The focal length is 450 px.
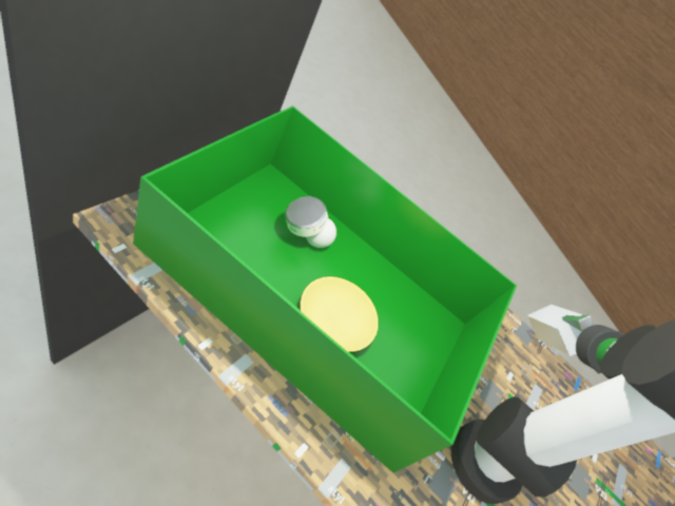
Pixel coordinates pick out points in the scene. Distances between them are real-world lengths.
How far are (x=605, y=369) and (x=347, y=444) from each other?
426 mm

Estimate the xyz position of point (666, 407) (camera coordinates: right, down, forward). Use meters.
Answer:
(0.370, 0.174, 0.502)

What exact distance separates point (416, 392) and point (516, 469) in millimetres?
212

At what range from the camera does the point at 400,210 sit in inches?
37.28

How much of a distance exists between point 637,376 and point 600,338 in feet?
0.952

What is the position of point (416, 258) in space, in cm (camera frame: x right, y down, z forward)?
(17.5, 1.3, 99.1)

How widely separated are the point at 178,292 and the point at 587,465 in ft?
2.907

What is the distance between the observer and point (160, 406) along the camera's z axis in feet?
4.778

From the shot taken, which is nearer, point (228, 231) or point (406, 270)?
point (228, 231)

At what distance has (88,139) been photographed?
0.845 meters

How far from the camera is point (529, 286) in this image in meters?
2.677

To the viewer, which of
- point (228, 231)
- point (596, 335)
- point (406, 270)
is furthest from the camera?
point (406, 270)

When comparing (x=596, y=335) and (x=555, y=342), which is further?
(x=555, y=342)

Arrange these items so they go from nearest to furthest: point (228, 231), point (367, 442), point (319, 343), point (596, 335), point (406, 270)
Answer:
point (319, 343)
point (367, 442)
point (596, 335)
point (228, 231)
point (406, 270)

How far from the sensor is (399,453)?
2.298 ft

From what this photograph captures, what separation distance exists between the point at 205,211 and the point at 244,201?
0.305 ft

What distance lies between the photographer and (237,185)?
98.5cm

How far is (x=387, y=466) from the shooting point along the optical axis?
738mm

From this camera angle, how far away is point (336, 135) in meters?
2.799

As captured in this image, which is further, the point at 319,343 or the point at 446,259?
the point at 446,259

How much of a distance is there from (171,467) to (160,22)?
122.9 centimetres

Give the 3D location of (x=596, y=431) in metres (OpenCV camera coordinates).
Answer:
(0.342, 0.236, 0.589)

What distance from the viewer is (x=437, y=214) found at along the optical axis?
2730 mm
